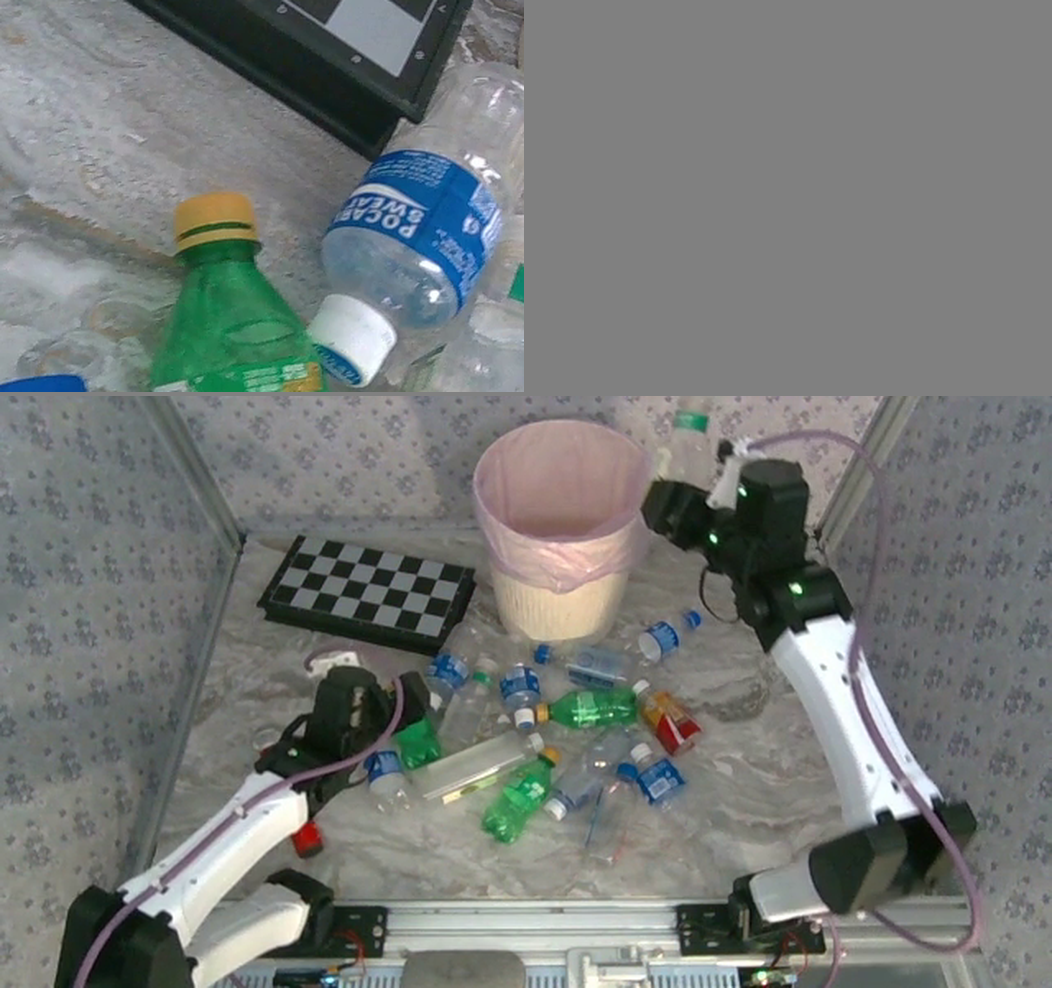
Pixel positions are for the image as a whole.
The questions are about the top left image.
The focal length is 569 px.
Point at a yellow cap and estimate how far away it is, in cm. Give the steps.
Position in the image: (215, 216)
Opposite edges: (174, 226), (254, 213)
Apparent size = √((254 − 174)² + (226 − 213)²) = 81 px
Actual size ≈ 2.9 cm
Depth = focal length × actual size ÷ apparent size = 569 × 2.9 ÷ 81 = 20.4 cm
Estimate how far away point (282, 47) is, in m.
0.257
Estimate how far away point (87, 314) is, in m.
0.214
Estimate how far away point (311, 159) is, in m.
0.277
